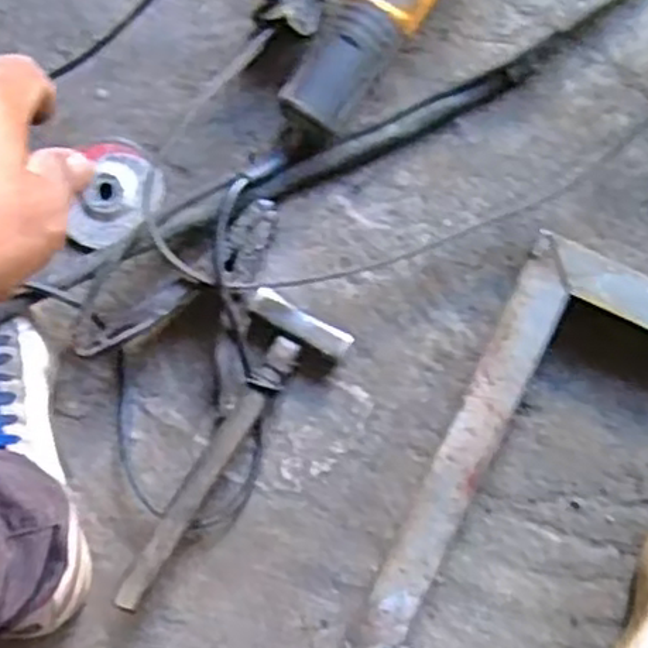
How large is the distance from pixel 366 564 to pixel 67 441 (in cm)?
25.8

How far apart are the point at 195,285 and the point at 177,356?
0.207 feet

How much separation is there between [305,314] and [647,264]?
279 millimetres

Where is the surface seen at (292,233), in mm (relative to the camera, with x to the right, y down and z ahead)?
(-25, -73, 716)

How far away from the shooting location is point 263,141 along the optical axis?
732mm

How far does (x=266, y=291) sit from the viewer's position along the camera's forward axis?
2.281 feet

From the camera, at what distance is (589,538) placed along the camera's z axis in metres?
0.69

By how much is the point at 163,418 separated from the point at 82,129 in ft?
0.84

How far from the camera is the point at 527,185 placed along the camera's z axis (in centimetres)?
71.9

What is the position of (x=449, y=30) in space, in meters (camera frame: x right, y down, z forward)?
(0.106, -0.248, 0.745)

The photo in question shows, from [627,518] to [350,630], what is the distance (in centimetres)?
23.1

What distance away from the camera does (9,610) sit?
538 millimetres

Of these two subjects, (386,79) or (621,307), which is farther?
(386,79)

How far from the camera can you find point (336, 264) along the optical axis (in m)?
0.72

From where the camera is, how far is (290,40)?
71.0 cm

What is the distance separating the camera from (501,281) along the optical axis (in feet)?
2.36

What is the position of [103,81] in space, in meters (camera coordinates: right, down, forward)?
(-0.185, -0.204, 0.739)

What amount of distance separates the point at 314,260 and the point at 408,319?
9.1cm

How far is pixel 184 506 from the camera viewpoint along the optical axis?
0.66m
